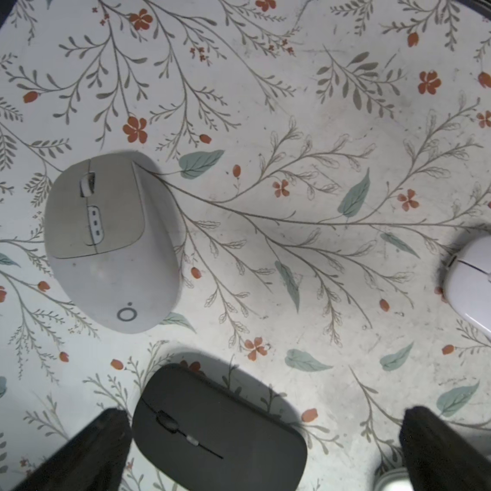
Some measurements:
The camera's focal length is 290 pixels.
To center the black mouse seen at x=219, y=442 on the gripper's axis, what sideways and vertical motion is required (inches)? Go 1.0 inches to the left and 3.2 inches down.
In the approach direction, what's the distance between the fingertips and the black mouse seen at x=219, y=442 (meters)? Around 0.044 meters to go.
